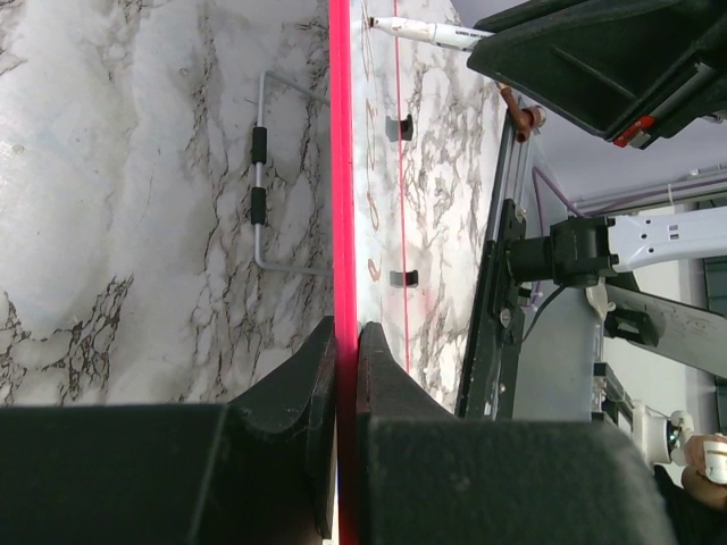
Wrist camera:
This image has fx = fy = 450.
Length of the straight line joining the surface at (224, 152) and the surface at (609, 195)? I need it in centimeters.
Approximately 85.8 centimeters
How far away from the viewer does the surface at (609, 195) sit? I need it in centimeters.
Approximately 91.4 centimeters
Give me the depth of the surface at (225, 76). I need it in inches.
Approximately 12.4 inches
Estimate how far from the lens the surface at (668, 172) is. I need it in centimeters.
Approximately 82.9 centimeters
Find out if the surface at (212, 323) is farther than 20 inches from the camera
No
